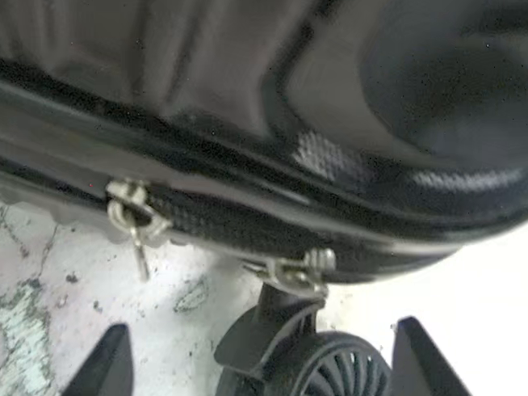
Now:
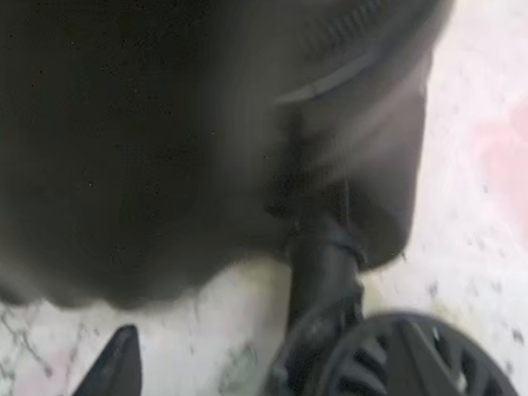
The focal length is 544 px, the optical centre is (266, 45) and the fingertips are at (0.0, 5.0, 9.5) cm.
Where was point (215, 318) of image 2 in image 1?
[178, 254]
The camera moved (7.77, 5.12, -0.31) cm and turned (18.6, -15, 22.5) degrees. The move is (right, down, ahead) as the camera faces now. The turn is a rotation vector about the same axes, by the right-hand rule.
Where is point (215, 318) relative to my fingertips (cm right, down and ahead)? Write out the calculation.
Match in image 1: (178, 254)
Lens distortion: small
With the camera's turn undone = (178, 254) rotated by (-18.6, 15, -22.5) degrees = (463, 489)
Shift in x = 463 − 215 = 248 px
Pixels from centre = 463 − 266 = 197 px
Depth = (focal length × move right − pixels from centre × move ahead) / shift = (544 × 7.77 − 197 × (-0.31)) / 248 = (4226.88 − (-61.07)) / 248 = 4287.95 / 248 = 17.3 cm
Right of the camera ≈ -1.6 cm
Down from the camera ≈ 8.1 cm
Offset = (right, down, depth) − fingertips = (-1.6, 8.1, 17.3) − (0.0, 5.0, 9.5) = (-1.6, 3.1, 7.8) cm
Between the fingers? no
